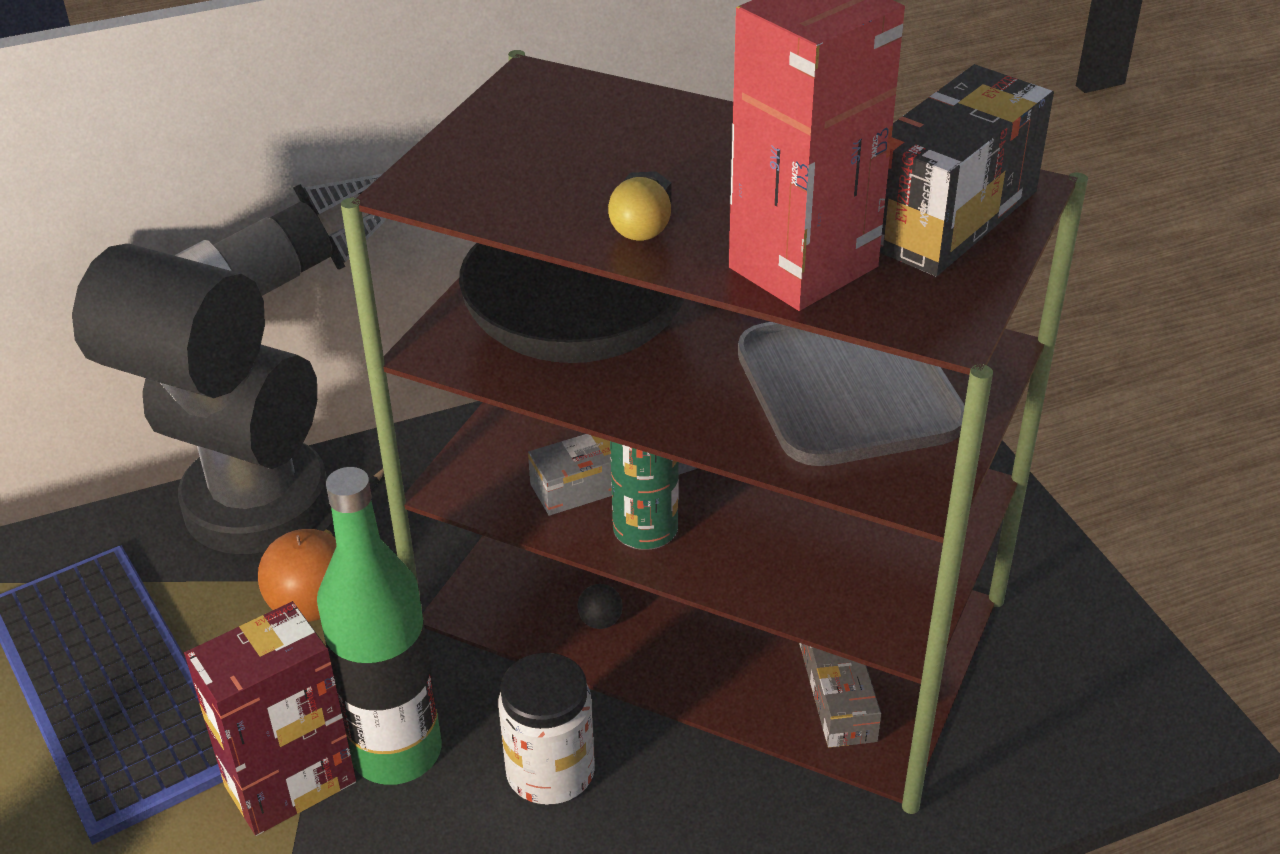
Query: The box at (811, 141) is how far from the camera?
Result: About 0.94 m
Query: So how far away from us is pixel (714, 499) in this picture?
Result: About 1.32 m
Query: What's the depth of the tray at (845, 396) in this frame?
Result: About 1.18 m
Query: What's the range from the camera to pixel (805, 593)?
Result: About 1.24 m
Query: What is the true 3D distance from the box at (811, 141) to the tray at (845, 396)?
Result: About 0.29 m
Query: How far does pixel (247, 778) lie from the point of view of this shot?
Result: About 1.21 m
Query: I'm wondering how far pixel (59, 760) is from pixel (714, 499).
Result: About 0.58 m
